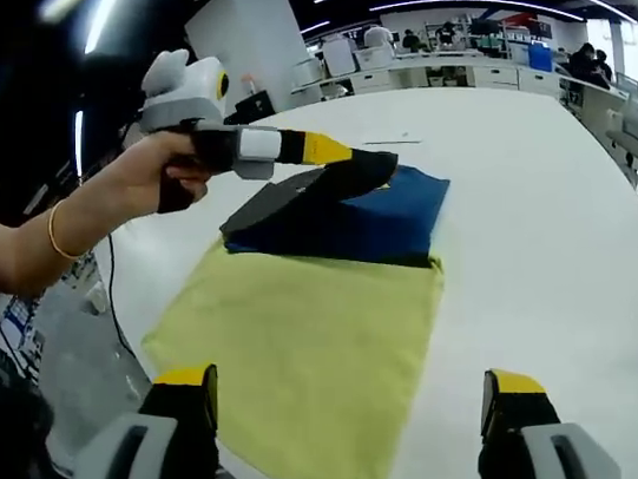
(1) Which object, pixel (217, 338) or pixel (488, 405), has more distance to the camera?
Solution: Pixel (217, 338)
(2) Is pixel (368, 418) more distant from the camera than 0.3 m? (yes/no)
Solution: No
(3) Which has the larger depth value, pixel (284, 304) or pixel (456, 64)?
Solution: Pixel (456, 64)
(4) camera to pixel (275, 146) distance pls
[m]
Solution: 0.171 m
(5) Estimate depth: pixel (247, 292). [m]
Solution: 0.296 m
